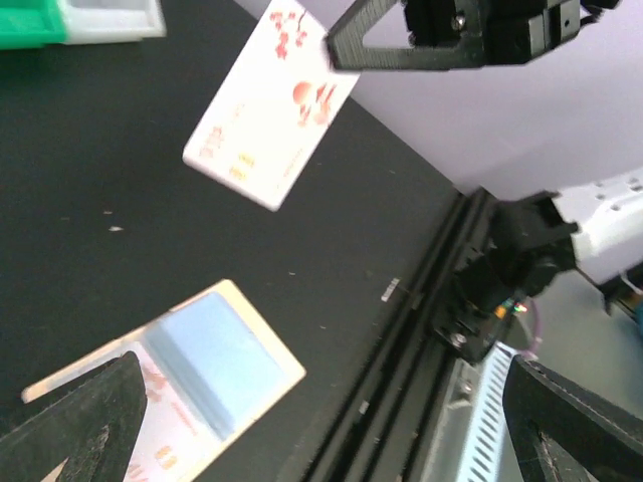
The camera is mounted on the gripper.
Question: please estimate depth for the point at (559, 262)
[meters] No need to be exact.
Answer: around 0.38 meters

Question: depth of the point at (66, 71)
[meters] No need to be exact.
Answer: around 0.40 meters

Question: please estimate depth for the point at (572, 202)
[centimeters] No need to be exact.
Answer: around 38 centimeters

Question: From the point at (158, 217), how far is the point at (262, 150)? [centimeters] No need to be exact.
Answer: around 20 centimeters

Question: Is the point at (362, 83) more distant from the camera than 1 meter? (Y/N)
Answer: N

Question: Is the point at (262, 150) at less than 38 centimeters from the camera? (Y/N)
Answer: Y

